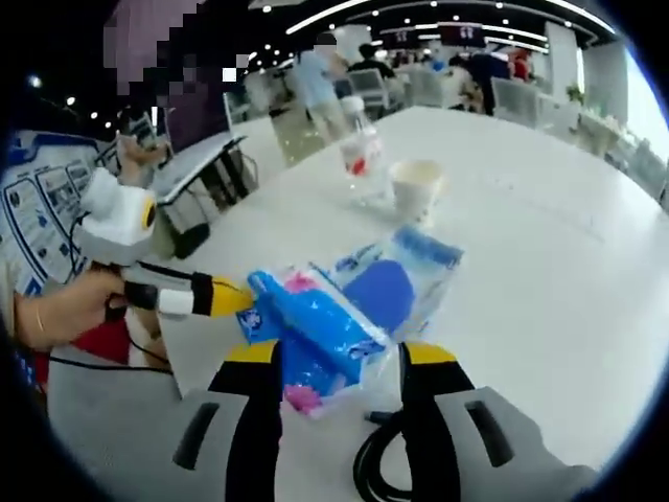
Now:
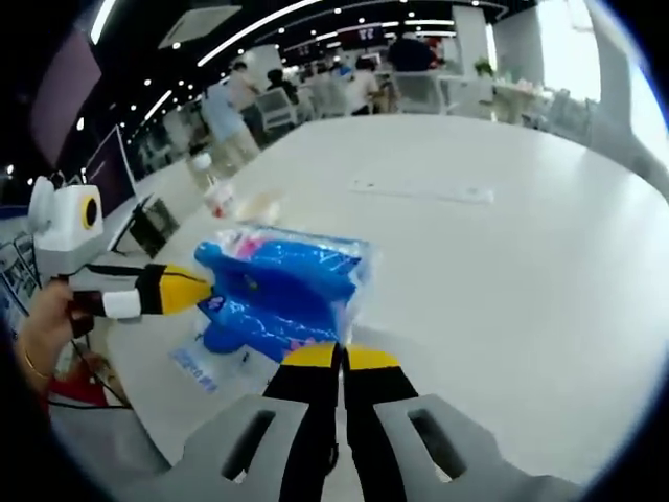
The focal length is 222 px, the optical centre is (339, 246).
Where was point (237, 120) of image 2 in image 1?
[329, 91]
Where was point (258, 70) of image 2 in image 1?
[349, 48]
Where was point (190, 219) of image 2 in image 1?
[290, 171]
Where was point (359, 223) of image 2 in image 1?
[508, 222]
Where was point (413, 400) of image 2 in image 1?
on the gripper
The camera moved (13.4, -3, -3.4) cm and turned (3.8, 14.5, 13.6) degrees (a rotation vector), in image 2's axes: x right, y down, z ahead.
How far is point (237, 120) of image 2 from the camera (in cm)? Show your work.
In image 1: (329, 91)
Lens distortion: too large to triangulate
Estimated depth: about 199.9 cm
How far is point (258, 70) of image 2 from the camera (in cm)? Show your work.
In image 1: (349, 48)
Lens distortion: too large to triangulate
Estimated depth: about 239.7 cm
